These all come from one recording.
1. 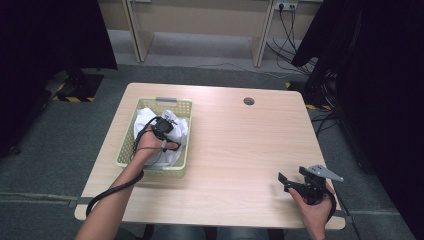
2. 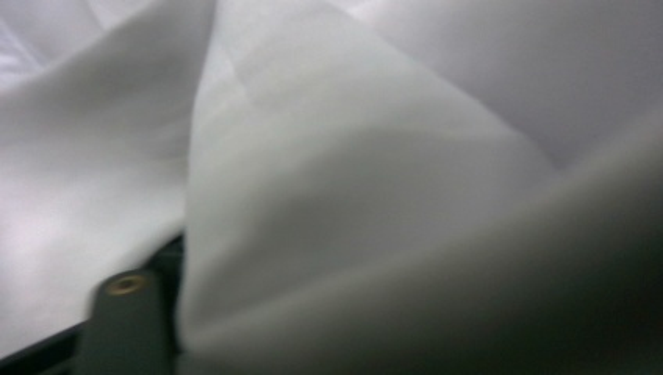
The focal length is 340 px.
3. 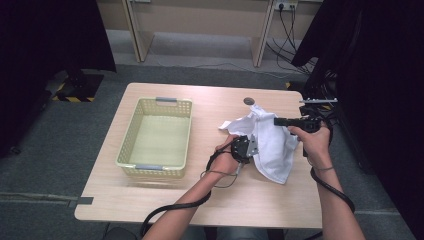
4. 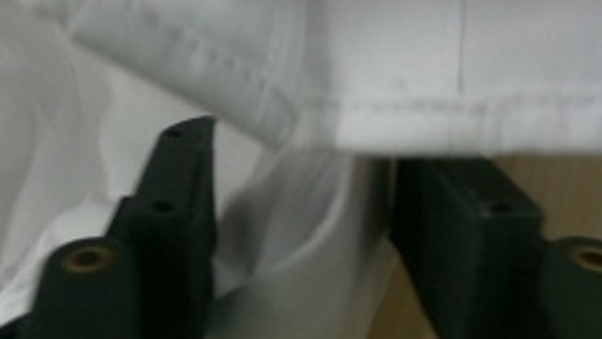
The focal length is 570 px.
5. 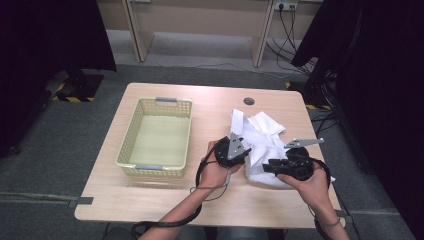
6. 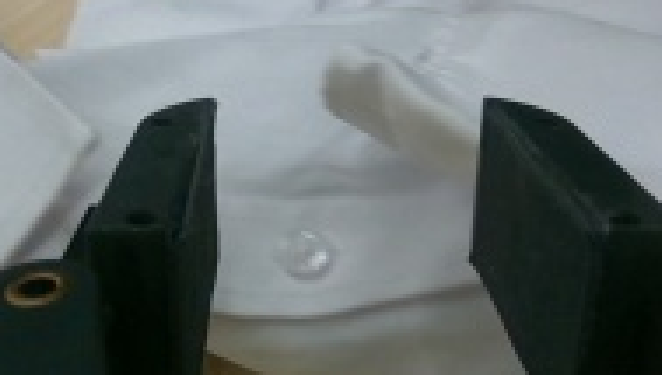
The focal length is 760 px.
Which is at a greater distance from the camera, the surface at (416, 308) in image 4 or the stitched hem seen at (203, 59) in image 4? The surface at (416, 308) in image 4
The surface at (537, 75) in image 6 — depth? 130 millimetres
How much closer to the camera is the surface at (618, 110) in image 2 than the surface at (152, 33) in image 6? 191 millimetres
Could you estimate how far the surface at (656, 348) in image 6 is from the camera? 74 millimetres
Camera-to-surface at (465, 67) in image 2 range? 125 millimetres
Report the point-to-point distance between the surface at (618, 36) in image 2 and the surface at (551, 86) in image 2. 32 millimetres
